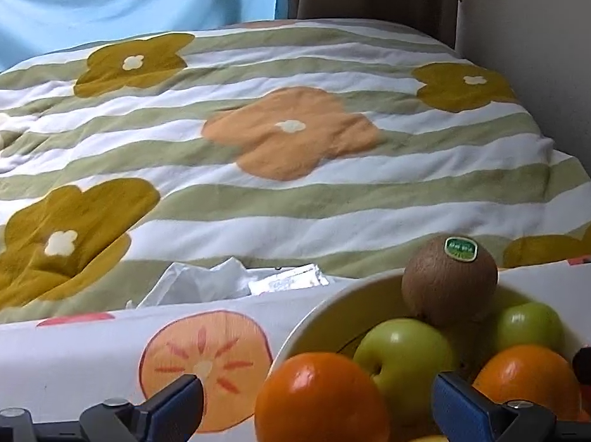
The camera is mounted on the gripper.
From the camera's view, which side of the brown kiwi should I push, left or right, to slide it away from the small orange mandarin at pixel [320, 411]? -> left
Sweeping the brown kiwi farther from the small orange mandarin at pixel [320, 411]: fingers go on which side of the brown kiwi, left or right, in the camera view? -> left
